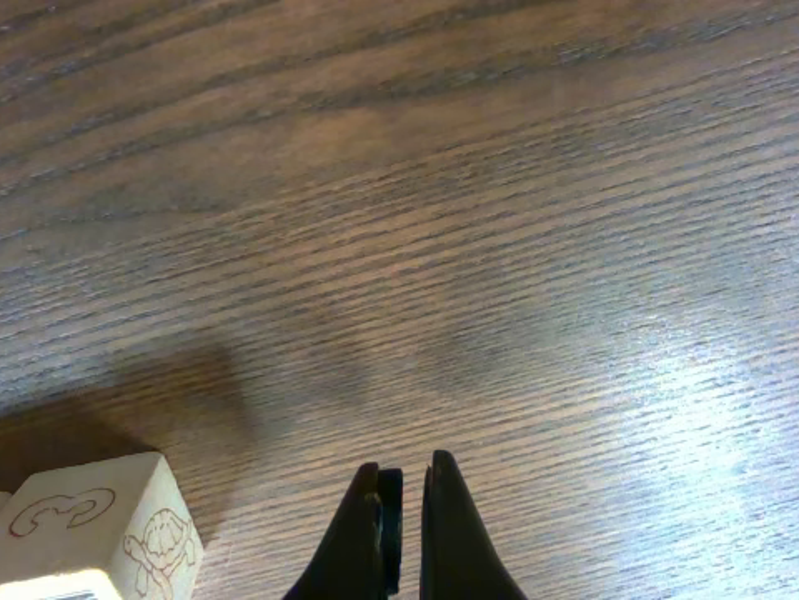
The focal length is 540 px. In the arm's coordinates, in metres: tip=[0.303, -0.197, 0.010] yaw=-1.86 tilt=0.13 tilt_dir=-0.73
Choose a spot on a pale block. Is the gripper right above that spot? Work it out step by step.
Pale block: pixel (89, 535)
Spot straight below the gripper: (382, 429)
Gap right in the picture ≈ -0.051 m
Gap up in the picture ≈ -0.006 m
Picture right, in the arm's axes = (cos(yaw), sin(yaw)) = (cos(-1.86), sin(-1.86)) = (-0.285, -0.958)
Picture up, in the arm's axes = (-sin(yaw), cos(yaw)) = (0.958, -0.285)
Move = gap right * picture right + gap up * picture up = -0.051 * (-0.285, -0.958) + (-0.006) * (0.958, -0.285) = (0.009, 0.051) m
Target = tip + move = (0.303, -0.197) + (0.009, 0.051) = (0.312, -0.146) m
Length of the move = sqrt(0.009^2 + 0.051^2) = 0.052 m
Lined up (within 0.02 m)? 0.052 >= 0.02, so no
